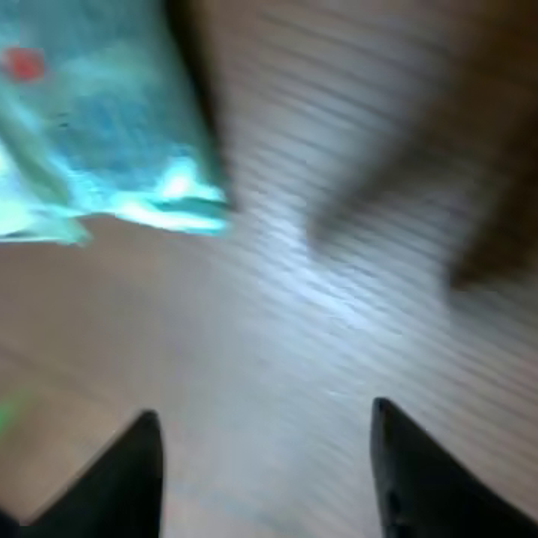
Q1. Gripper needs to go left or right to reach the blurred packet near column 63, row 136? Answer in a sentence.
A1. From the hand's current position, the blurred packet near column 63, row 136 is to the left.

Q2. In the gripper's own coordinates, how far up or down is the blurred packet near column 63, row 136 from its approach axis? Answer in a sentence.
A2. In the end effector frame, the vertical misalignment between the approach axis and the blurred packet near column 63, row 136 is 6 cm up.

